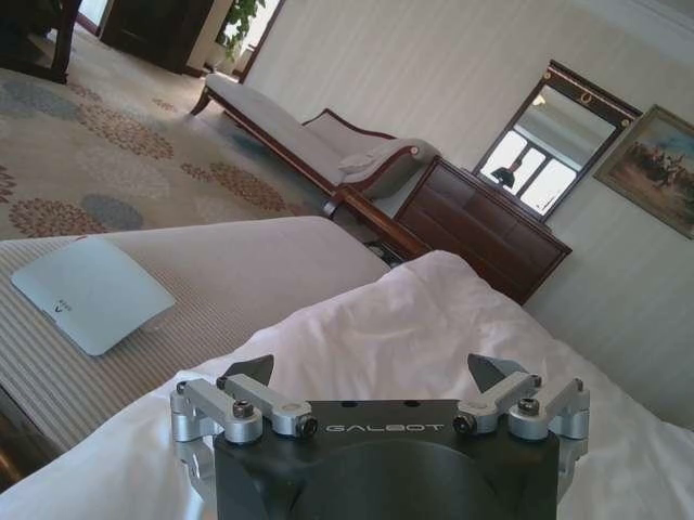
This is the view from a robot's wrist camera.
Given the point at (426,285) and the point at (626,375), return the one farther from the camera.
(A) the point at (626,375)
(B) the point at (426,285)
(A) the point at (626,375)
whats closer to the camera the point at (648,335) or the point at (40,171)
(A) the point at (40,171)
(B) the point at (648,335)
(A) the point at (40,171)
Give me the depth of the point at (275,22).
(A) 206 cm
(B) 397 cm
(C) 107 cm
(B) 397 cm
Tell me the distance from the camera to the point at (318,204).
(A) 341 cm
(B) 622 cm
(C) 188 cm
(A) 341 cm
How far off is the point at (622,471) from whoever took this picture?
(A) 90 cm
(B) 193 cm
(A) 90 cm
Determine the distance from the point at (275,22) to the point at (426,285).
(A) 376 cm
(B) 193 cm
(A) 376 cm
